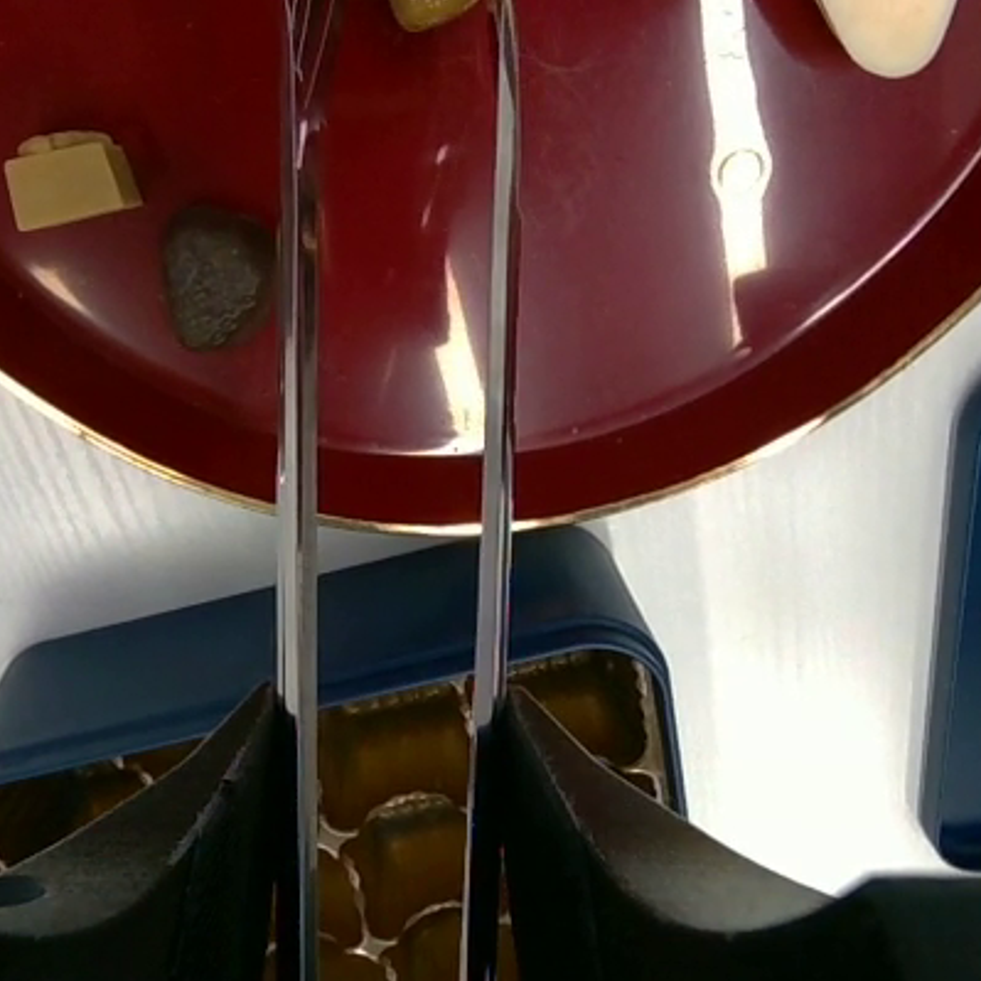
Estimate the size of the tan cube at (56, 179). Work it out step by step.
Physical size ≈ 2.5 cm
Endpoints: (10, 191), (127, 162)
Size in pixels = √((127 - 10)² + (191 - 162)²) = 121 px
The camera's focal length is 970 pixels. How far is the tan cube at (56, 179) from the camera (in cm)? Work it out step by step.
Distance from the camera = focal length · physical size / size in pixels = 970 · 2.5 / 121 = 20.0 cm
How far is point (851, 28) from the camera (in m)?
0.191
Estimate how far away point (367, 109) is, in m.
0.210
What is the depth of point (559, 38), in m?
0.206
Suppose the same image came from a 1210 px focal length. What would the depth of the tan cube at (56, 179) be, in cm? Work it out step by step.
Distance from the camera = focal length · physical size / size in pixels = 1210 · 2.5 / 121 = 25.0 cm
